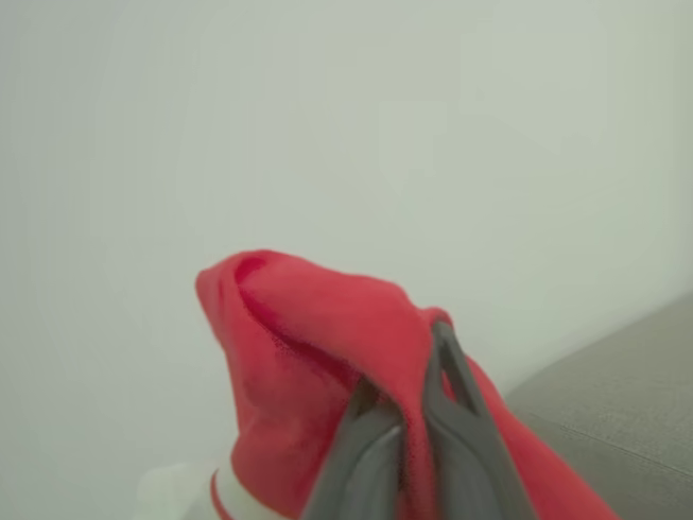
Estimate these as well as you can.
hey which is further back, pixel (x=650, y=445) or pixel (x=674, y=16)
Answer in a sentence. I'd go with pixel (x=674, y=16).
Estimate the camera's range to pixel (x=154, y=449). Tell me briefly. Roughly 52.8cm from the viewpoint.
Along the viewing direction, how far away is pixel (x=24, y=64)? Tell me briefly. 45.7cm from the camera.
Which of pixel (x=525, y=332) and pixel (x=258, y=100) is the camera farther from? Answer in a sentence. Pixel (x=525, y=332), it's more distant.
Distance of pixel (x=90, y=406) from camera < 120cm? Yep
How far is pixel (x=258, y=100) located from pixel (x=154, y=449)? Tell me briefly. Around 35.5cm, point to point.
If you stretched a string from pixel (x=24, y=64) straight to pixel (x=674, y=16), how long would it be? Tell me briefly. Roughly 93.7cm.
